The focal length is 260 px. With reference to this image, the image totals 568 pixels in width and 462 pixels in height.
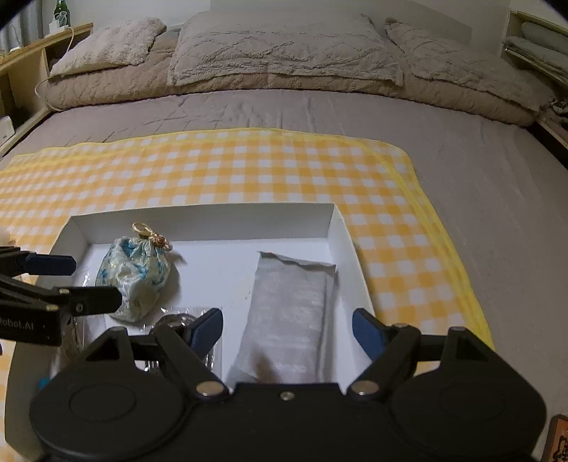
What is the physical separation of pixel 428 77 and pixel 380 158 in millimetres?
542

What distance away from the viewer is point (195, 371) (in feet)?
0.20

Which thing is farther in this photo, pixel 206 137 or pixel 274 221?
pixel 206 137

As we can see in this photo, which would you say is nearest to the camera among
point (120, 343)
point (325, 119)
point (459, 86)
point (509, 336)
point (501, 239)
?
point (120, 343)

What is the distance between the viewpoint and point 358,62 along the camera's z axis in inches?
24.53

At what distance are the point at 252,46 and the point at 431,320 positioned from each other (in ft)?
2.56

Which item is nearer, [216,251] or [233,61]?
[216,251]

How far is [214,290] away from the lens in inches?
9.77

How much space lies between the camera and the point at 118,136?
1.504 ft

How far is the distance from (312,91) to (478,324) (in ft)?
2.22

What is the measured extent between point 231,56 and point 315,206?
614mm

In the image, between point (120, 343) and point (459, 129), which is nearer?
point (120, 343)

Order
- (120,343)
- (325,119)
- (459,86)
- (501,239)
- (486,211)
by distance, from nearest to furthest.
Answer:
1. (120,343)
2. (501,239)
3. (486,211)
4. (325,119)
5. (459,86)

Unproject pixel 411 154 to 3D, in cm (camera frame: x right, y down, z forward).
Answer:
(23.7, -18.2, 45.8)

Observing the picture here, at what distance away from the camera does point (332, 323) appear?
0.23 meters

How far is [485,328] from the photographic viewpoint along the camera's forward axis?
232 millimetres

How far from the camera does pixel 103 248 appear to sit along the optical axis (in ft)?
0.88

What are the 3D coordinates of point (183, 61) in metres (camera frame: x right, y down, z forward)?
(-0.308, -0.531, 0.569)

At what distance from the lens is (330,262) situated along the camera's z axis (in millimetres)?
279

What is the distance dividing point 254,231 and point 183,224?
7.8 cm

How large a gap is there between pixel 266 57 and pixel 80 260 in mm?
681

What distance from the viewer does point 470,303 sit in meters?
0.26

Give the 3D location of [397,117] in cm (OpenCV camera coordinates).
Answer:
(27.3, -33.1, 57.6)
